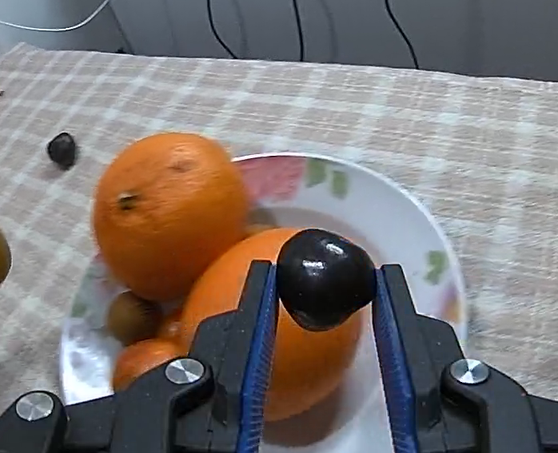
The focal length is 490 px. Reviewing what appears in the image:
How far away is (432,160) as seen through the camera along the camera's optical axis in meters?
0.27

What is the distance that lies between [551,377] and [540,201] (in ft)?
0.32

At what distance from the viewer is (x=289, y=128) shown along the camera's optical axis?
31.2 centimetres

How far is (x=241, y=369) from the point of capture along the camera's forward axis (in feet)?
0.27

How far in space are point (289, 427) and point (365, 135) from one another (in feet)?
0.58

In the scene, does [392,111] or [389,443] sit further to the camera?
[392,111]

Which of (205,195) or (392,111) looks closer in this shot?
(205,195)

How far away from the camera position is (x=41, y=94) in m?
0.42

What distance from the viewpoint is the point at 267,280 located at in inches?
4.54

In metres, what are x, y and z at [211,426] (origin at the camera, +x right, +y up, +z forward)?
(-0.011, -0.032, 0.074)

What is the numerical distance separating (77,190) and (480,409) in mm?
315

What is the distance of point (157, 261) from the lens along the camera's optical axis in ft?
0.63

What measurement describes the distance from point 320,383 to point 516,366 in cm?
9.1

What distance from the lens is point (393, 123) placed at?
0.29 metres

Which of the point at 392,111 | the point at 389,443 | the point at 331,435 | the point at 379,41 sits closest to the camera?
the point at 389,443

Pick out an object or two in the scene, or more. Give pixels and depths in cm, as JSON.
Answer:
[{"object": "dark plum", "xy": [324, 279], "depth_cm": 11.5}]

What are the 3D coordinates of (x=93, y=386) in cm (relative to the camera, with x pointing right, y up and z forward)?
(-8.5, -7.5, 20.6)

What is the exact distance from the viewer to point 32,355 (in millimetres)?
253
